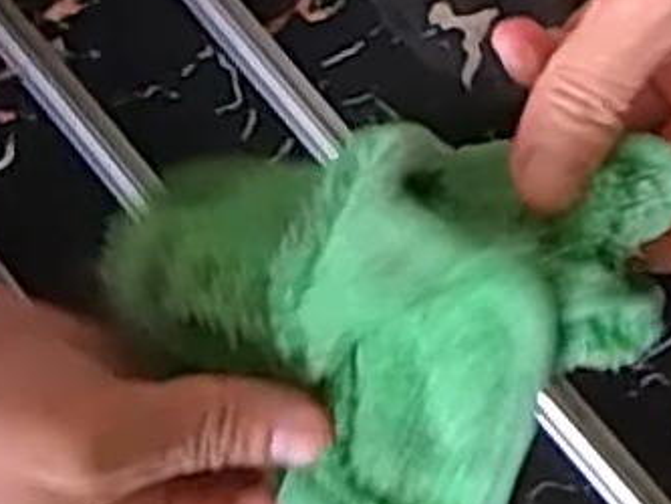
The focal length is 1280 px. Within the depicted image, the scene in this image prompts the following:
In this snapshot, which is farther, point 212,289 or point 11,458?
point 212,289

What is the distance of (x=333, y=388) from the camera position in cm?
30.0

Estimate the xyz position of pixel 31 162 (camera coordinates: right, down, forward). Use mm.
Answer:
(-97, -29, 425)

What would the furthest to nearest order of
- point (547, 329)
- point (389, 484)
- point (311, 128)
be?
1. point (311, 128)
2. point (389, 484)
3. point (547, 329)

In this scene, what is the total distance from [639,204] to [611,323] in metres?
0.026

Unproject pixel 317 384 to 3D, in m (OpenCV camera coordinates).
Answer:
(-0.004, 0.031, 0.301)

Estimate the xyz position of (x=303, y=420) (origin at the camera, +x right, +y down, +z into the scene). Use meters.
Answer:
(-0.007, 0.038, 0.298)

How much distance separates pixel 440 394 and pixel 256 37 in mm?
175

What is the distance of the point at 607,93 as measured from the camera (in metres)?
0.256

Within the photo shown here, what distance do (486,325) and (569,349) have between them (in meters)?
0.018

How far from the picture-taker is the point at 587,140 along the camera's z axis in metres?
0.262

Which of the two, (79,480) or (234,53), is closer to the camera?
(79,480)

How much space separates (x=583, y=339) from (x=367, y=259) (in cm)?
4.8

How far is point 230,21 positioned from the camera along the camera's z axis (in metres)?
0.415

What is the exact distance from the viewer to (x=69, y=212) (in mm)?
417

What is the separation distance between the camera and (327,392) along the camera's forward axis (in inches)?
11.81

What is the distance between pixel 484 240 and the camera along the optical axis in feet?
0.822

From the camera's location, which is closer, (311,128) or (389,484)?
(389,484)

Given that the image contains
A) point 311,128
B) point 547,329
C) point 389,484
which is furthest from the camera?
point 311,128

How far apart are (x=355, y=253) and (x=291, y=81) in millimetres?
149

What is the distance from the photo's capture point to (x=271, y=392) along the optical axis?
29.8 centimetres

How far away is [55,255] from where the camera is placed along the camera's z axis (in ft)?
1.364
